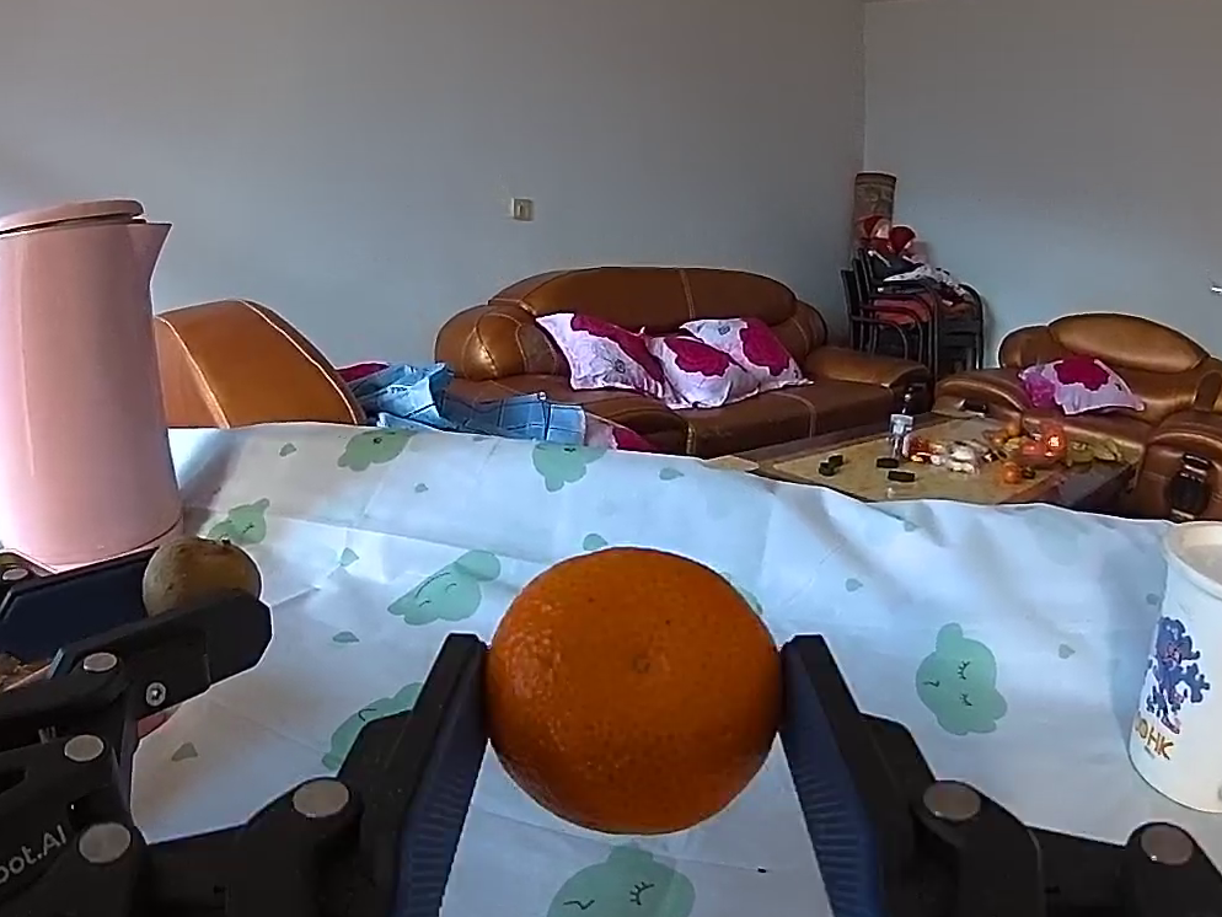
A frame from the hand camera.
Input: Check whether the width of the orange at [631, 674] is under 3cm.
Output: No.
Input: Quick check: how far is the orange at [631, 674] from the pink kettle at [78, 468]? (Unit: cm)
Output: 42.1cm.
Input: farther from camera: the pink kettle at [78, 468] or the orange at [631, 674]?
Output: The pink kettle.
